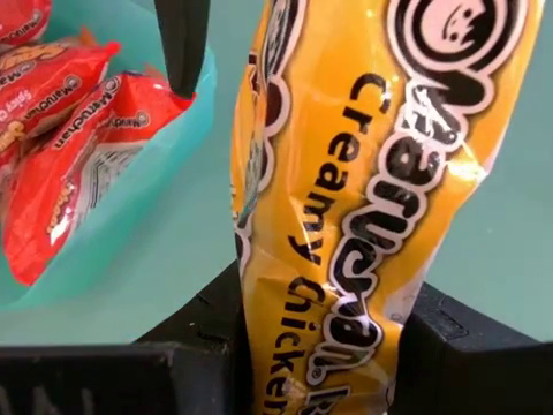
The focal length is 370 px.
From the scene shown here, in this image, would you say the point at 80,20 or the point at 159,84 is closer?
the point at 159,84

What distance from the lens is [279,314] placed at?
6.3cm

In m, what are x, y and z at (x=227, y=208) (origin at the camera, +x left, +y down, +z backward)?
(0.035, 0.000, -0.275)

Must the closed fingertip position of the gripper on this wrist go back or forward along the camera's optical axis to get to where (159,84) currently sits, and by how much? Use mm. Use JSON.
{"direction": "forward", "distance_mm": 101}

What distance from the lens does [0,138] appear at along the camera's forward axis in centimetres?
20.7

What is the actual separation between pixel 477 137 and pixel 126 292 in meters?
0.250

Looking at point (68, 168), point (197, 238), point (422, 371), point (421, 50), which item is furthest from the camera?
point (197, 238)

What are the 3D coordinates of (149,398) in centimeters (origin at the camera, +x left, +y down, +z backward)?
(1.3, 1.9, -3.7)

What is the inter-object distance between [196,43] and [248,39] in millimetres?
210

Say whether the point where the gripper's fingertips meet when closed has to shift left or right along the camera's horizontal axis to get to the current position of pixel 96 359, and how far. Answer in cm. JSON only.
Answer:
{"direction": "left", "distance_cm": 3.0}

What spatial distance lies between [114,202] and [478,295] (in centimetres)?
24.5

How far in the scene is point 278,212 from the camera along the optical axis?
0.060 metres

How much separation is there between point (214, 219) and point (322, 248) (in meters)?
0.219

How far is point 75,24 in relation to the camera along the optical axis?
30.4cm

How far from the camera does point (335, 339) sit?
64mm

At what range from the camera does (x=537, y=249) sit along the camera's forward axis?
0.881ft

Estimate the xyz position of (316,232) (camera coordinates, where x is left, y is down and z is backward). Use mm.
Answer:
(-6, 4, -59)

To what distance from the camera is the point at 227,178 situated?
281 millimetres

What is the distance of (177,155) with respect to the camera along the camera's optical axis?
0.865 feet

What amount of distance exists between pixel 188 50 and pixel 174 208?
169 mm

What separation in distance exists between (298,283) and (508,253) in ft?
0.866

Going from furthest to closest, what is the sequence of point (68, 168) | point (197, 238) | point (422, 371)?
1. point (197, 238)
2. point (68, 168)
3. point (422, 371)

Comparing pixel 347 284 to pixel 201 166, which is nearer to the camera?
pixel 347 284

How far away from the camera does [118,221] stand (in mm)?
244

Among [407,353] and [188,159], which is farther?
[188,159]

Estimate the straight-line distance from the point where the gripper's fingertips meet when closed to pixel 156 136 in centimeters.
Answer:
14.5

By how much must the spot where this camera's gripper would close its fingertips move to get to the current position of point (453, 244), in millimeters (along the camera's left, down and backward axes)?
(-114, 8, -160)
